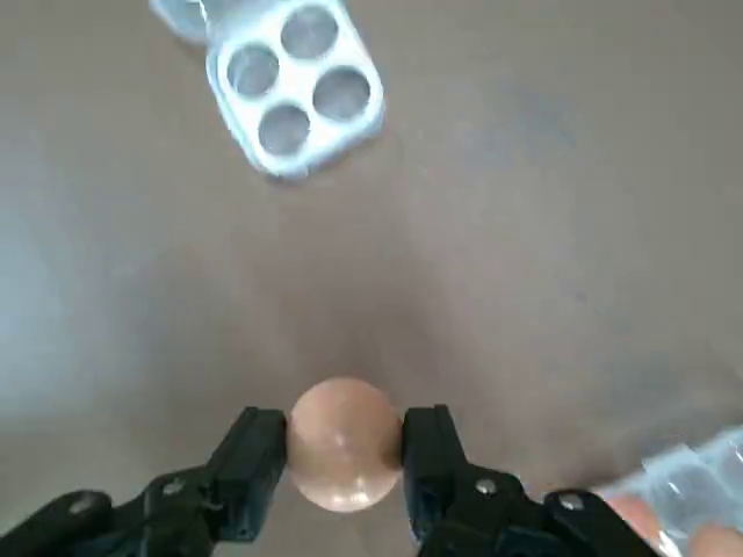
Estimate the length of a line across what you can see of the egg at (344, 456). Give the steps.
Real size ≈ 3.8 cm
Endpoints: (344, 377), (344, 512)
Apparent size = 512 - 377 = 135 px
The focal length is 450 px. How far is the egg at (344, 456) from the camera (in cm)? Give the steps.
Distance = focal length × real size / apparent size = 450 × 3.8 / 135 = 12.7 cm
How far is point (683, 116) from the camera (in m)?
0.297
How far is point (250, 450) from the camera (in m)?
0.114
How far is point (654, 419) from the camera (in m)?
0.320
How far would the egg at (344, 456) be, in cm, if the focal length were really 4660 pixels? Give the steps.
Distance = focal length × real size / apparent size = 4660 × 3.8 / 135 = 131.2 cm
